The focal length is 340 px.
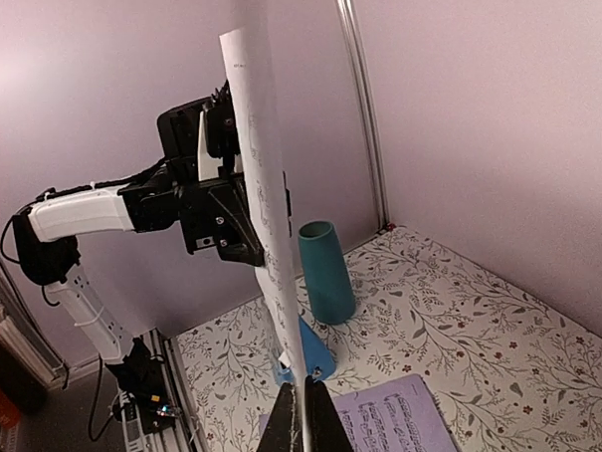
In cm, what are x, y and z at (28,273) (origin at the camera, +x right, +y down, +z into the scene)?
(-41.7, 7.4, 39.9)

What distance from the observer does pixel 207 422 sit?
1.786 ft

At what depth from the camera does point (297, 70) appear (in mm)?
759

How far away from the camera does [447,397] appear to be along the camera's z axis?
1.597 feet

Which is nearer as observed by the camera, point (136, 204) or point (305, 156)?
point (136, 204)

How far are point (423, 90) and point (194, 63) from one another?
50.6 centimetres

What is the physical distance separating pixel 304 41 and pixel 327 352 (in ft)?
2.277

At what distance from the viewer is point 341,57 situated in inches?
31.53

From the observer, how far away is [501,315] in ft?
1.964

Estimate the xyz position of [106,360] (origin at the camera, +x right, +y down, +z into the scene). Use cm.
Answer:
(-35.3, 24.7, 51.6)

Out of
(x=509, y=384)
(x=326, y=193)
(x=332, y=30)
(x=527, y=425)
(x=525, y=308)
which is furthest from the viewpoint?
(x=326, y=193)

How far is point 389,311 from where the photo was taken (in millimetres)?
702

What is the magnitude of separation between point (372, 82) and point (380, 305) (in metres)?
0.562

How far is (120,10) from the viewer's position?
0.523 meters

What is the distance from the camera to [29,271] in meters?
0.399

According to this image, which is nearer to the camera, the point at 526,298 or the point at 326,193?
the point at 526,298

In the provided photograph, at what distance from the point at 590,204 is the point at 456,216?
0.351 meters

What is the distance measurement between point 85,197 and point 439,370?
0.623 metres

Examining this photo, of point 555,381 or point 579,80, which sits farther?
point 555,381

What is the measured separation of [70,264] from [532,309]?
0.867 meters

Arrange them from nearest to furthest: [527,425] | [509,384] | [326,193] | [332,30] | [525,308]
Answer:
[527,425]
[509,384]
[525,308]
[332,30]
[326,193]

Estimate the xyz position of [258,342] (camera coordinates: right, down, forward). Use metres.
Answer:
(-0.093, 0.255, 0.708)

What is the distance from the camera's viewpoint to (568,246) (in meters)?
0.502
